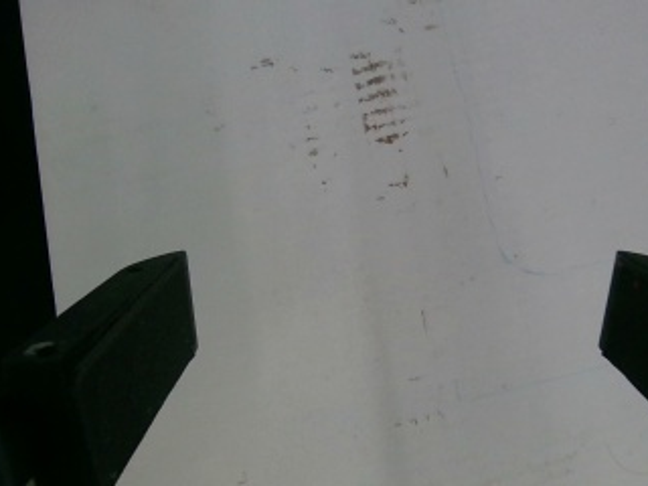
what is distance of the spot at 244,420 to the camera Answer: ~29 centimetres
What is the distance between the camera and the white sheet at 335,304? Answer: ~30 centimetres
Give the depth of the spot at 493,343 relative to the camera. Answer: ~29 centimetres
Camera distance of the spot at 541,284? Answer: ~30 centimetres
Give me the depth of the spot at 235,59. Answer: ~32 centimetres
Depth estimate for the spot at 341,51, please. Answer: ~32 centimetres
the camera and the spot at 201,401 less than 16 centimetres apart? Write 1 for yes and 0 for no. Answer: 0
